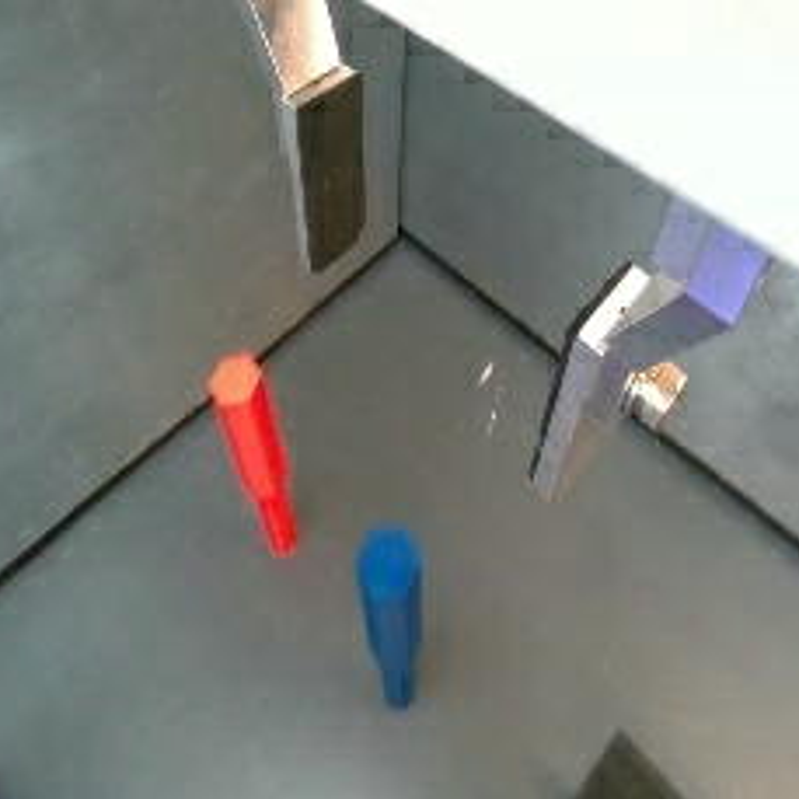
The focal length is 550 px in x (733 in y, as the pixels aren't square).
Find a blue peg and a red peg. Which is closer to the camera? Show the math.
Blue peg: at (389, 615), depth ≈ 19.5 cm
Red peg: at (256, 455), depth ≈ 25.0 cm
Depths: 19.5 < 25.0
Answer: blue peg
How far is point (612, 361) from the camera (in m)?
0.107
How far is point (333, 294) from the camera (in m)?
0.411
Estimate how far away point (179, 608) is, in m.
0.296
